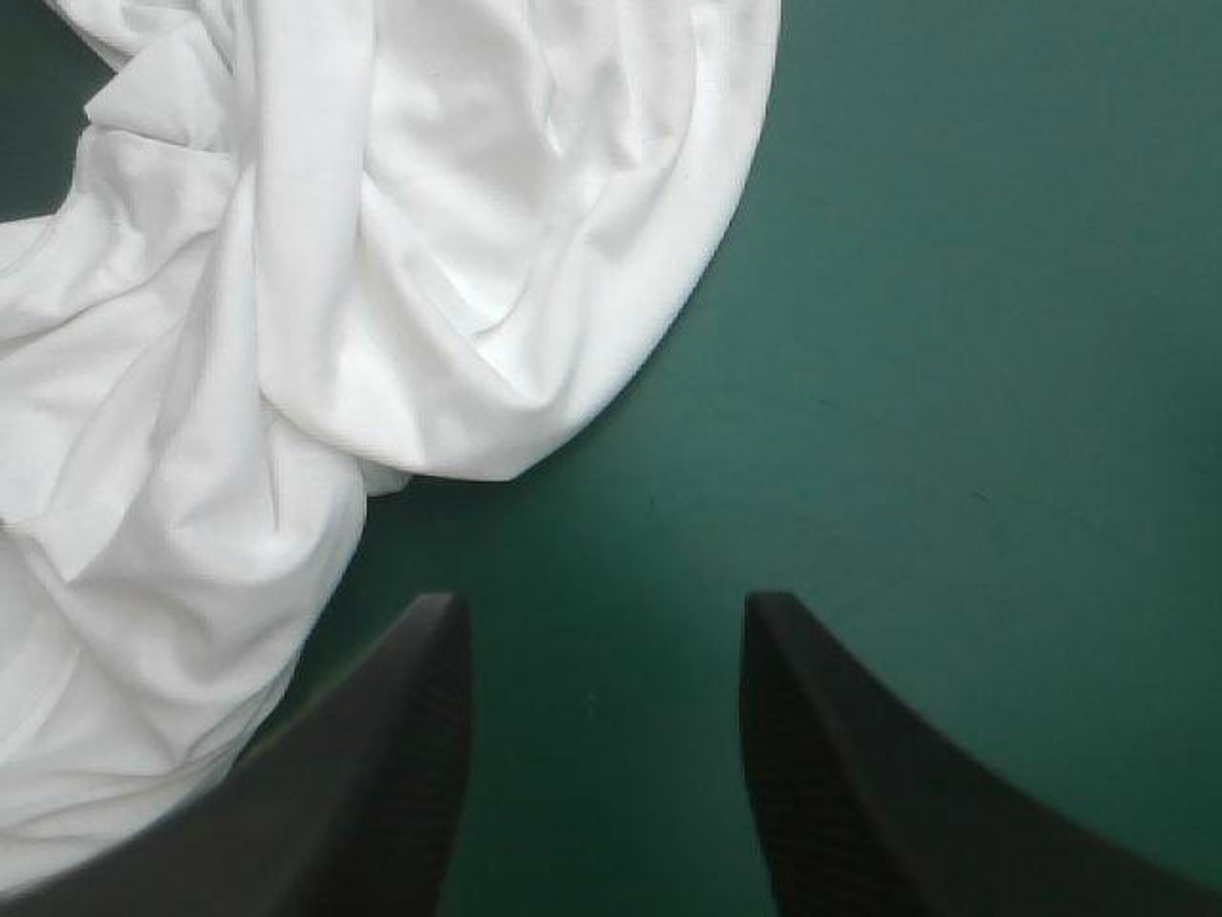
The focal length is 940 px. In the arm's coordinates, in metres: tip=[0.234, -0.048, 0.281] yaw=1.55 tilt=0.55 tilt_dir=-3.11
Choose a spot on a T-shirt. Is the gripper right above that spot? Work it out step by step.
T-shirt: pixel (327, 287)
Where the gripper would land: (629, 614)
Error right in the image ≈ -0.092 m
Error up in the image ≈ 0.104 m
Image right, in the arm's axes = (cos(yaw), sin(yaw)) = (cos(1.55), sin(1.55)) = (0.021, 1.000)
Image up, in the arm's axes = (-sin(yaw), cos(yaw)) = (-1.000, 0.021)
Move = error right · image right + error up · image up = -0.092 · (0.021, 1.000) + 0.104 · (-1.000, 0.021) = (-0.106, -0.090) m
Target = tip + move = (0.234, -0.048) + (-0.106, -0.090) = (0.128, -0.138) m
Distance to move = √((-0.106)² + (-0.090)²) = 0.139 m
Lined up (within 0.02 m)? 0.139 ≥ 0.02, so no
